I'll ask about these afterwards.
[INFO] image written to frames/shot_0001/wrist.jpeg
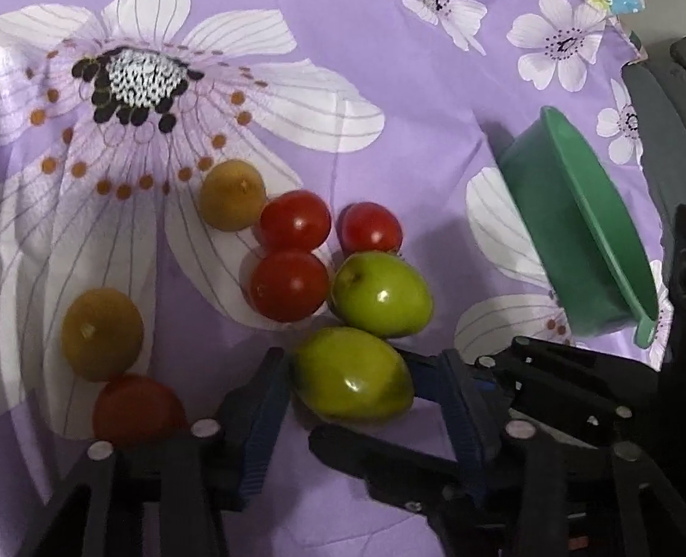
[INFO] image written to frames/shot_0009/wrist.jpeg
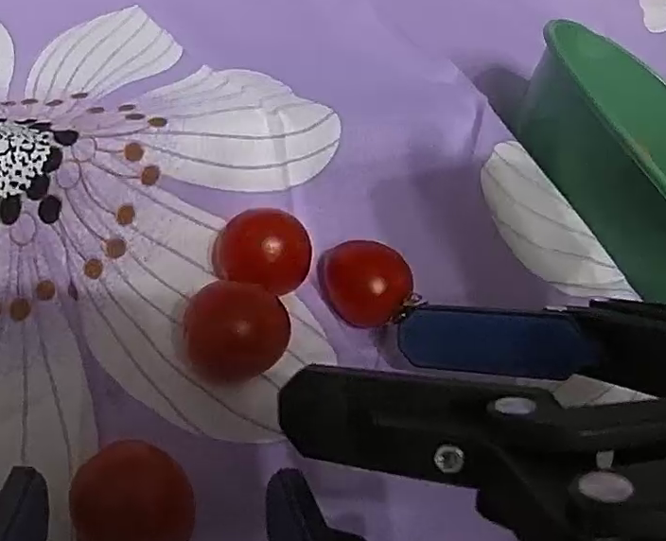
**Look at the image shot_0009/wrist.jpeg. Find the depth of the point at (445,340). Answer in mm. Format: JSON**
{"answer_mm": 157}

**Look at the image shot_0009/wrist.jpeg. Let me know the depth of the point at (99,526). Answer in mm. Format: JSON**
{"answer_mm": 104}

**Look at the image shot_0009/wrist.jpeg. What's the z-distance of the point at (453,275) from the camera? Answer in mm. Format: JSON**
{"answer_mm": 219}

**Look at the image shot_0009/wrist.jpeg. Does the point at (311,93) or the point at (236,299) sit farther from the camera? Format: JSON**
{"answer": "point at (311,93)"}

